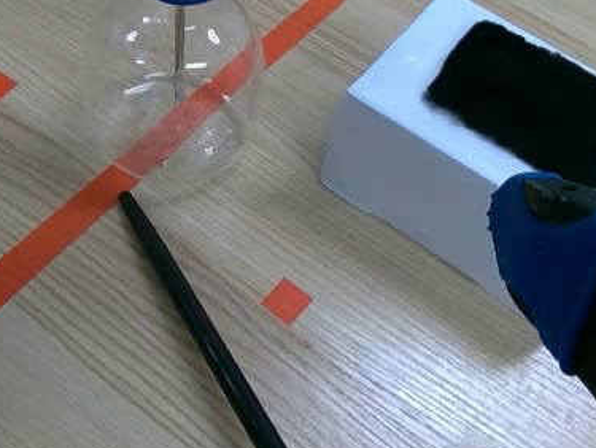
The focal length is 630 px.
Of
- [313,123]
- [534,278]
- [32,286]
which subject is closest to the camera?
[534,278]

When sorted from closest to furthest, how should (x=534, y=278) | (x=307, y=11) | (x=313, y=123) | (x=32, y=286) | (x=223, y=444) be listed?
(x=534, y=278), (x=223, y=444), (x=32, y=286), (x=313, y=123), (x=307, y=11)

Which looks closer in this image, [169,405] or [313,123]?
[169,405]

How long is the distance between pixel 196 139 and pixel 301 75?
12.3 cm

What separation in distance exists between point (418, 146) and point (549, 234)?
0.20 meters

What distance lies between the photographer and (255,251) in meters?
0.33

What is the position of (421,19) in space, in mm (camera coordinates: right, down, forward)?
(67, -111, 330)

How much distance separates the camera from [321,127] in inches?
15.14

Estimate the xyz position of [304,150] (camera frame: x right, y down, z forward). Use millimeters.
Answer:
(4, -45, 374)

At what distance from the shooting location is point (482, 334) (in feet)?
1.08

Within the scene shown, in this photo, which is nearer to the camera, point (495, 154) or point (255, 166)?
point (495, 154)

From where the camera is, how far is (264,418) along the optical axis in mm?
269

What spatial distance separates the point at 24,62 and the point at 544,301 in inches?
14.21

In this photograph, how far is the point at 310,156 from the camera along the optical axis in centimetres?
37.2

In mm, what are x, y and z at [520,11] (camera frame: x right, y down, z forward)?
(175, -167, 477)

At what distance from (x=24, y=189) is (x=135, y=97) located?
0.09 metres

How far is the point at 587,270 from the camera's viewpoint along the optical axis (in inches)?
3.56

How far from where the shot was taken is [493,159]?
0.29 metres

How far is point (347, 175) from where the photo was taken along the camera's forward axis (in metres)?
0.34

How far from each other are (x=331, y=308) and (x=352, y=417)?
0.05 m

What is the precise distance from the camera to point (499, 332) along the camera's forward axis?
333 millimetres

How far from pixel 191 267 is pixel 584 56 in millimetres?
338

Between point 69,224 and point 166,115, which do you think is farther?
point 69,224
